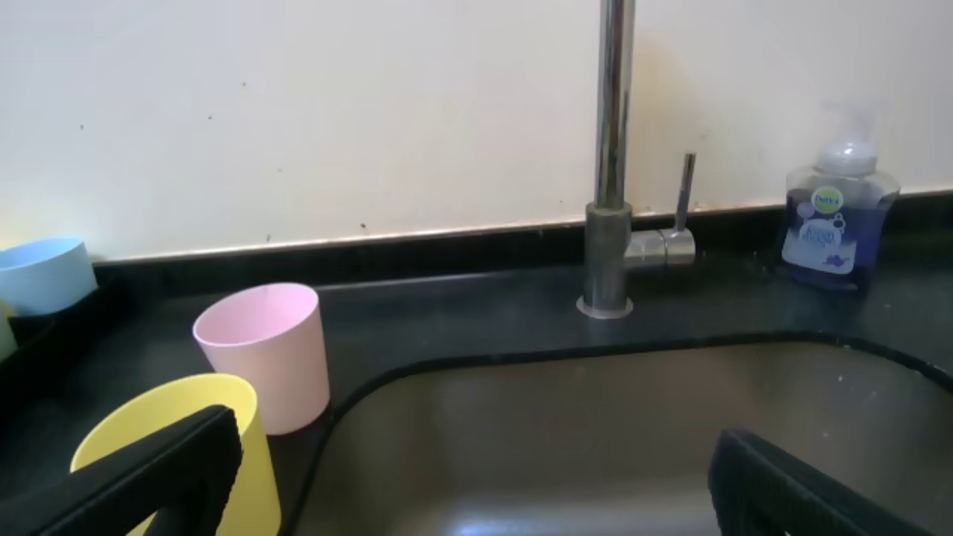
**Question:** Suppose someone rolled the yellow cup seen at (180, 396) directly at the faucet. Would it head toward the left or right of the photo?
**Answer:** Right

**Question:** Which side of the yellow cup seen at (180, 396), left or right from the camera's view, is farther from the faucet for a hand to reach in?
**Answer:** Left

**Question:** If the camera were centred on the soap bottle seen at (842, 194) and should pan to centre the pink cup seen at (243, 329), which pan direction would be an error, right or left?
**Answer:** Right

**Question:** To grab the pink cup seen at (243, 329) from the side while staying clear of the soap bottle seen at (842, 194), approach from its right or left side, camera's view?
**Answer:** Left

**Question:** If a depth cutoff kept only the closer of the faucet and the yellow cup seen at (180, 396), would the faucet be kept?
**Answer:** No

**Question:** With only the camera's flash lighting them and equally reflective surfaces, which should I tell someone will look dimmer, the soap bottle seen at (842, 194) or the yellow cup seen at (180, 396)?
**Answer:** The soap bottle

